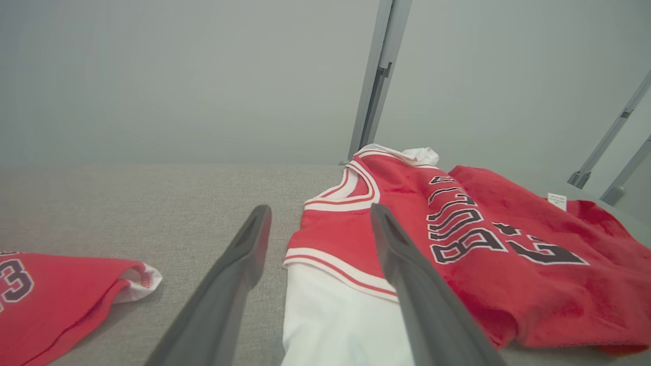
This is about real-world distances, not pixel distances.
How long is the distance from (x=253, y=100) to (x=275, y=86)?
57 mm

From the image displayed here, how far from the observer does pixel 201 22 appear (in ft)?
1.478

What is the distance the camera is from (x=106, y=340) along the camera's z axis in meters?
0.139

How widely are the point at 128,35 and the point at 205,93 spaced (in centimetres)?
15.3

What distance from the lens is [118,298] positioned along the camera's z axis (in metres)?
0.151

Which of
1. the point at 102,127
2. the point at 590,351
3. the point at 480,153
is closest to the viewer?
the point at 590,351

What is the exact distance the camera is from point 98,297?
14.2 centimetres

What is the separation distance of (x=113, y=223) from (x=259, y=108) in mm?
397

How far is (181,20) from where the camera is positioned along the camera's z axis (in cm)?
44.1

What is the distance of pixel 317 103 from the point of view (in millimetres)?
595

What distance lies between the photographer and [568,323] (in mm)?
159

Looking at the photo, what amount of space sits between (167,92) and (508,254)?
592 millimetres

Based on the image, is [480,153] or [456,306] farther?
[480,153]

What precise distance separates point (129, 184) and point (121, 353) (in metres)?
0.201

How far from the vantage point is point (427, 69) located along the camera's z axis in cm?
61.4

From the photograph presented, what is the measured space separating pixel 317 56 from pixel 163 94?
0.323 m

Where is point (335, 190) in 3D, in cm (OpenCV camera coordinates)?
(1.4, 1.7, 30.3)

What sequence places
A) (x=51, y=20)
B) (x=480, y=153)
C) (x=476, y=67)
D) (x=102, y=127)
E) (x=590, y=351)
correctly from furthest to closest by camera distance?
(x=480, y=153), (x=476, y=67), (x=102, y=127), (x=51, y=20), (x=590, y=351)

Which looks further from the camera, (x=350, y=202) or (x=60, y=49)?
(x=60, y=49)

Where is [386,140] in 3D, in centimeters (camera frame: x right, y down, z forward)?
(17.4, -10.0, 70.2)

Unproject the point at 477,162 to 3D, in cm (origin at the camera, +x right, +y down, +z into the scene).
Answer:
(49.1, -4.3, 79.7)

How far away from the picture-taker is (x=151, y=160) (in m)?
0.558

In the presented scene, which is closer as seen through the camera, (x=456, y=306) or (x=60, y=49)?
(x=456, y=306)
